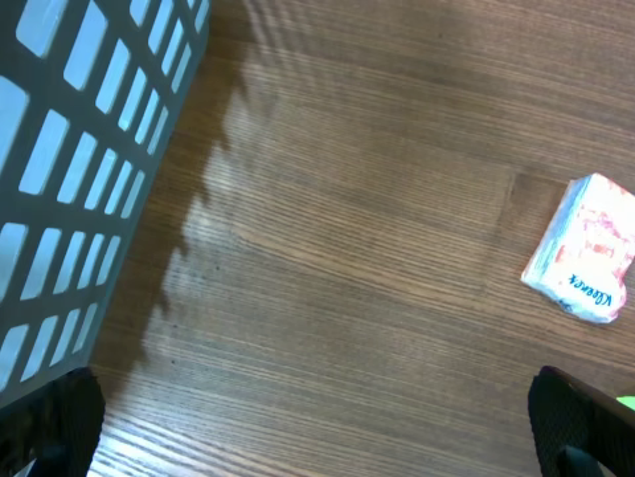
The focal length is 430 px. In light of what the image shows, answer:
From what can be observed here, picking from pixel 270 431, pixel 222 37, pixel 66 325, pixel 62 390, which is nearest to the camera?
pixel 62 390

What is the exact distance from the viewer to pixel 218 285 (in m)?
0.273

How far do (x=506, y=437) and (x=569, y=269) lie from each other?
0.112 m

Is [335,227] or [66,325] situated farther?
[335,227]

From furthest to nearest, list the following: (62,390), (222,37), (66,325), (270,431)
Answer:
1. (222,37)
2. (270,431)
3. (66,325)
4. (62,390)

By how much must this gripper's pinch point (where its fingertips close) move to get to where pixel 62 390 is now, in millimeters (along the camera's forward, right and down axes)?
(-14, -48, -5)

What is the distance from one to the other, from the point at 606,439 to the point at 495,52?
27.7 centimetres

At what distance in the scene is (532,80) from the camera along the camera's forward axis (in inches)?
11.22

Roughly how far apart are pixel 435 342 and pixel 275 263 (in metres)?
0.113

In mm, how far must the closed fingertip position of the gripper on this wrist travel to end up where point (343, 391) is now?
184

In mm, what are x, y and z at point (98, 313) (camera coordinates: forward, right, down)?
(260, -133, 46)

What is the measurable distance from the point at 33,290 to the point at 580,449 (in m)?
0.195

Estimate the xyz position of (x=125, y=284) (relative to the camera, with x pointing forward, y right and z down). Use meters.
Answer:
(0.273, -0.123, 0.029)

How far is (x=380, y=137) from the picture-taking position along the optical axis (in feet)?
0.923

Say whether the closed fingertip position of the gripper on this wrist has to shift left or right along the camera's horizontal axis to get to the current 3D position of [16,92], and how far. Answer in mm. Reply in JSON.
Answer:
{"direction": "left", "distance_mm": 90}

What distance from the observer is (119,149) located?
0.689ft

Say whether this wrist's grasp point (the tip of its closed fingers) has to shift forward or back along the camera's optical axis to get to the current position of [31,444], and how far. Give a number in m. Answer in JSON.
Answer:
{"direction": "back", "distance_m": 0.023}

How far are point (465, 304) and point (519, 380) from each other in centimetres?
5.9

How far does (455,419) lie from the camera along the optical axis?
0.267 meters

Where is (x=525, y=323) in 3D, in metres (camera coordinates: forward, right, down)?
(0.272, 0.133, 0.054)

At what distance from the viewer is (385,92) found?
0.932 feet

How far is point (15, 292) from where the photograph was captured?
0.542ft

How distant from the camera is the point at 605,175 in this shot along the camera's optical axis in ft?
0.919

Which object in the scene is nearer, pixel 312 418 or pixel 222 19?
pixel 312 418

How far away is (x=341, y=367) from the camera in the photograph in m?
0.269

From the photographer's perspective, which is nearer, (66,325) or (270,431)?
(66,325)

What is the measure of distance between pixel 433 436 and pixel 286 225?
0.527 feet
